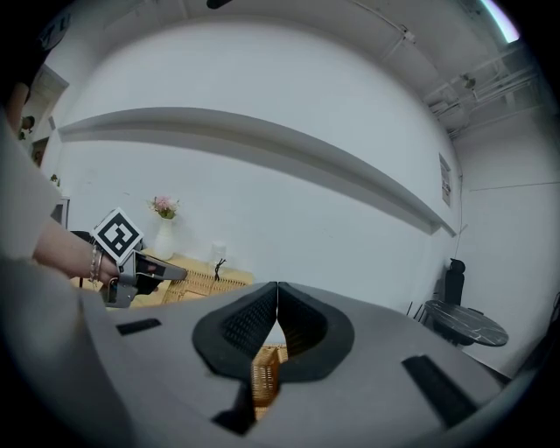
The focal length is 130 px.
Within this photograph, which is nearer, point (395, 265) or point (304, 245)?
point (304, 245)

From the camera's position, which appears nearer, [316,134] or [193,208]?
[316,134]

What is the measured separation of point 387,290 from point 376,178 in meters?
0.933

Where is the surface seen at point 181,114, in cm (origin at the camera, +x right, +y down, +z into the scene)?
(-52.3, -56.6, 48.5)

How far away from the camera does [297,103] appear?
0.532 m

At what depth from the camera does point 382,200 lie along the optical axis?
81.6 centimetres

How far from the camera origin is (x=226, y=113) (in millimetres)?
483

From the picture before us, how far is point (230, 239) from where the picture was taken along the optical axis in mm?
660

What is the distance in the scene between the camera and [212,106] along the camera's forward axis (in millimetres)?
459

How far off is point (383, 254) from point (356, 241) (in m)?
0.314

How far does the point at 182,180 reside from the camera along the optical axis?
0.604 metres

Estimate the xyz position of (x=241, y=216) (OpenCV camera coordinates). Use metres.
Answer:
(-0.197, -0.022, 0.666)

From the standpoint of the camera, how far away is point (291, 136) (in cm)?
57.8

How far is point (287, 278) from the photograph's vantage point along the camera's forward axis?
2.347 feet

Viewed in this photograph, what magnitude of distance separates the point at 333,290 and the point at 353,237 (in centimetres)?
36.5

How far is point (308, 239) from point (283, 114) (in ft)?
2.146
